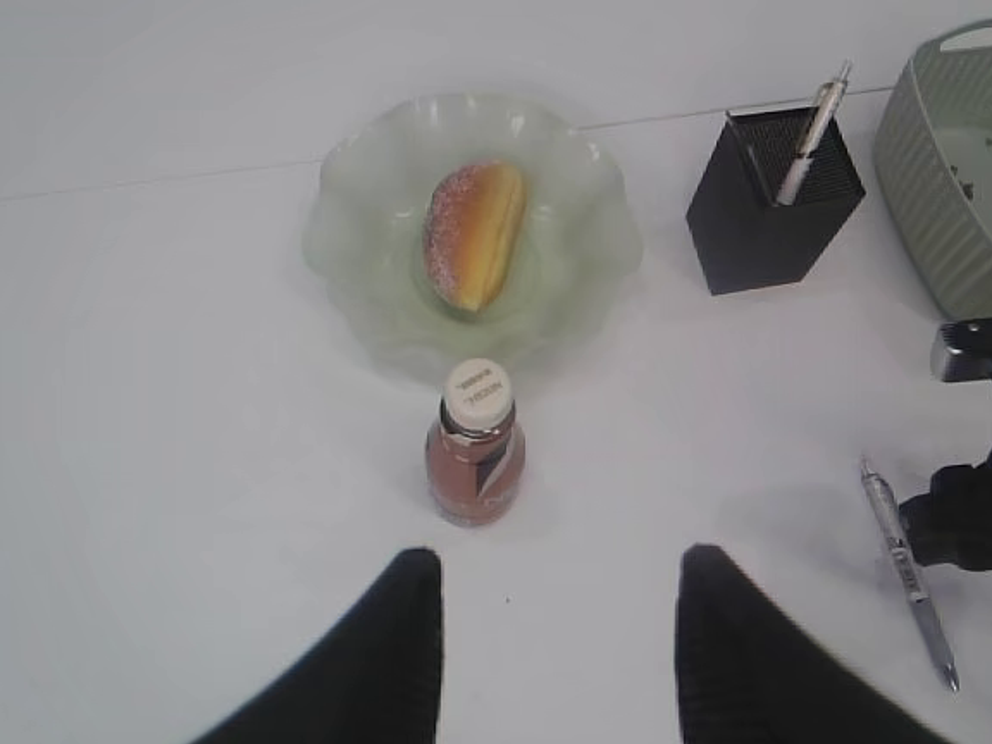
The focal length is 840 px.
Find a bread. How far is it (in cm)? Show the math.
Position in the image: (477, 207)
Edges: (426, 219), (514, 244)
Size in pixels = sqrt((514 - 426)^2 + (244 - 219)^2) = 91 px
Real size ≈ 6.0 cm
Distance from the camera = focal length * real size / size in pixels = 840 * 6.0 / 91 = 55.4 cm
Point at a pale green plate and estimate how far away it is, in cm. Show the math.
Position in the image: (581, 245)
Edges: (350, 317), (599, 149)
Size in pixels = sqrt((599 - 350)^2 + (317 - 149)^2) = 300 px
Real size ≈ 21.1 cm
Distance from the camera = focal length * real size / size in pixels = 840 * 21.1 / 300 = 59.1 cm
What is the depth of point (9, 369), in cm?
54.6
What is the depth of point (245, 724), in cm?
7.6
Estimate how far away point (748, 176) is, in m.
0.525
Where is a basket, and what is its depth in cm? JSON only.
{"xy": [985, 136], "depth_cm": 69.2}
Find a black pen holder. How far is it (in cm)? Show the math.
Position in the image: (753, 241)
Edges: (687, 210), (859, 183)
Size in pixels = sqrt((859 - 687)^2 + (210 - 183)^2) = 174 px
Real size ≈ 12.4 cm
Distance from the camera = focal length * real size / size in pixels = 840 * 12.4 / 174 = 59.9 cm
